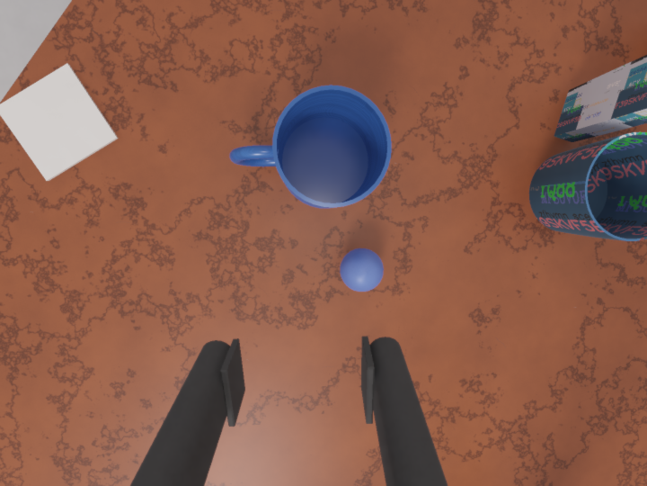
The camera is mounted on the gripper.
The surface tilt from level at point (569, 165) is 88°.
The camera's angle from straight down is 6°.
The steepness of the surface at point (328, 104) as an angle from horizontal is 90°.
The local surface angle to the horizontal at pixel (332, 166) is 0°.
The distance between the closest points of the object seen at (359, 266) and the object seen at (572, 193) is 16.0 cm.
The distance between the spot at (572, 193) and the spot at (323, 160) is 21.1 cm.
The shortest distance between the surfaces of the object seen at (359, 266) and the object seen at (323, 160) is 4.1 cm.
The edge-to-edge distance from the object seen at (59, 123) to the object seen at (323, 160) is 11.6 cm.
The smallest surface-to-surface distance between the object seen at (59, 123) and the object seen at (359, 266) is 23.1 cm.
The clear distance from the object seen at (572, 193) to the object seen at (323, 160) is 15.7 cm.
